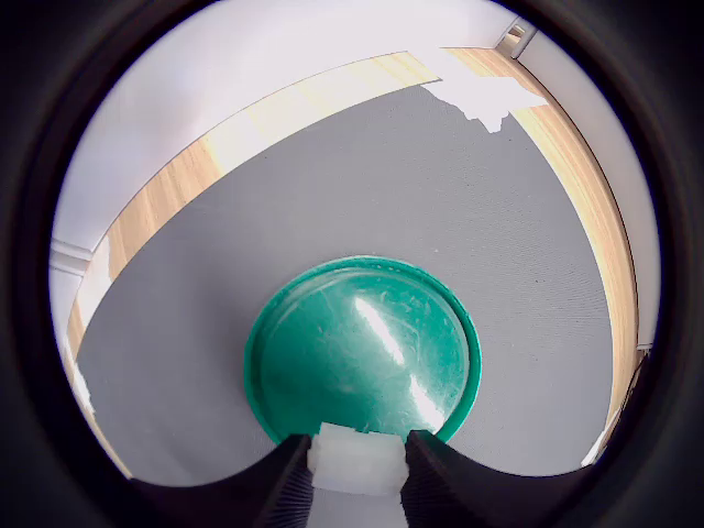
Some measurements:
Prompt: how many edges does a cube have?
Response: a cube has 12 edges.

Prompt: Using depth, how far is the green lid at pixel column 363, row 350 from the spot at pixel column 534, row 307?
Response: 79 mm.

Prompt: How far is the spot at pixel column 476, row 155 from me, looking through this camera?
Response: 124 mm.

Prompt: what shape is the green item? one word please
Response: round

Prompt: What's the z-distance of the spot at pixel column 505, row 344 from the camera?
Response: 113 mm.

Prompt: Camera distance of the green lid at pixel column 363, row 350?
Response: 105 mm.

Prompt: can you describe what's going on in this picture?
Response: a gripper with dark fingers is at the bottom of the view, with something white and blocky between them. just beyond it, a round green dish or lid lies on a grey surface with wood-look edging. there are white patches along the edging and pale panels around the outside.

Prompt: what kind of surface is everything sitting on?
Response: it's a plain grey surface with a wood-look border around its edges.

